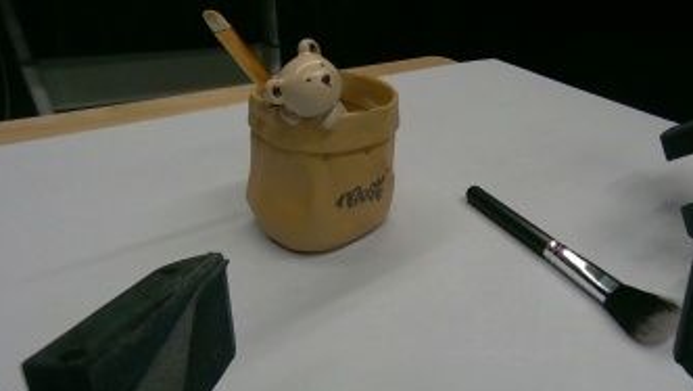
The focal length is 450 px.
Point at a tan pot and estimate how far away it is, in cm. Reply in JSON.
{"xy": [322, 174], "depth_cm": 22.4}
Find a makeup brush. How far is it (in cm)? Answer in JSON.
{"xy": [646, 312], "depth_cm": 22.3}
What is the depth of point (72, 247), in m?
0.236
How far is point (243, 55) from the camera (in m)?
0.182
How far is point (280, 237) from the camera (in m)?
0.246
